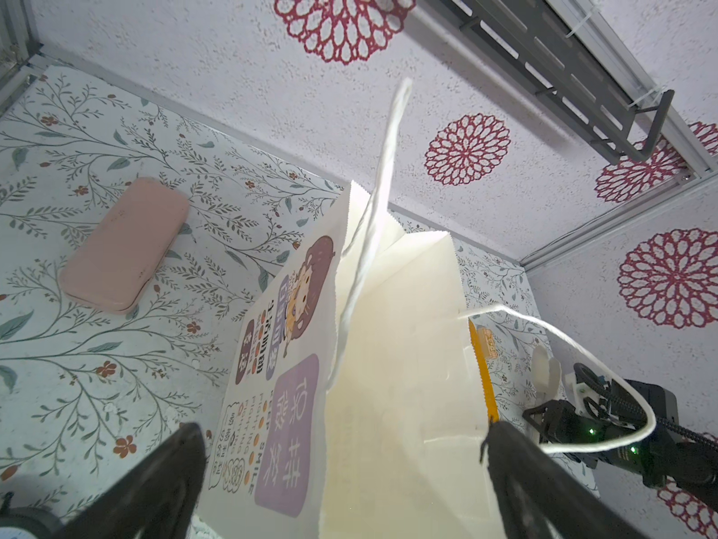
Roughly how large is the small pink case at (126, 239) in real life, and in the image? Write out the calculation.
True span ≈ 16.5 cm
Opposite edges: (88, 305), (160, 183)
Span in pixels = √((160 - 88)² + (305 - 183)²) = 142 px
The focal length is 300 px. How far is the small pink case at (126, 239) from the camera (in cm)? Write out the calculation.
Depth = focal length × true span / span in pixels = 300 × 16.5 / 142 = 34.9 cm
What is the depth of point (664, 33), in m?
0.457
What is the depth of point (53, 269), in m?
0.330
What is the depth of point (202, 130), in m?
0.515
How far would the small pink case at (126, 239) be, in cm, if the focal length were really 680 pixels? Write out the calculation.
Depth = focal length × true span / span in pixels = 680 × 16.5 / 142 = 79.0 cm
